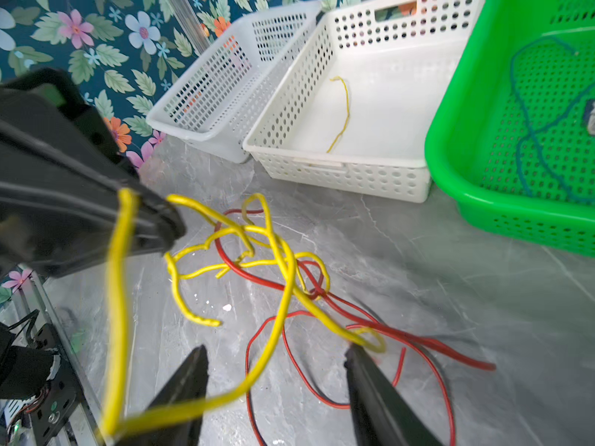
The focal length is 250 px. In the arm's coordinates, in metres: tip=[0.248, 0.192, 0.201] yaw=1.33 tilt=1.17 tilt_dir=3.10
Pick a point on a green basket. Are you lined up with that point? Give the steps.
Green basket: pixel (478, 131)
Going straight down, the gripper lands at: (356, 400)
Gap right in the image: about 0.183 m
Gap up in the image: about 0.223 m
Image right, in the arm's axes = (cos(yaw), sin(yaw)) = (cos(1.33), sin(1.33)) = (0.238, 0.971)
Image up, in the arm's axes = (-sin(yaw), cos(yaw)) = (-0.971, 0.238)
Move = gap right * image right + gap up * image up = 0.183 * (0.238, 0.971) + 0.223 * (-0.971, 0.238) = (-0.173, 0.231) m
Goal = tip + move = (0.248, 0.192) + (-0.173, 0.231) = (0.075, 0.423) m
Distance to move = sqrt((-0.173)^2 + 0.231^2) = 0.289 m
Lined up (within 0.02 m)? 0.289 >= 0.02, so no
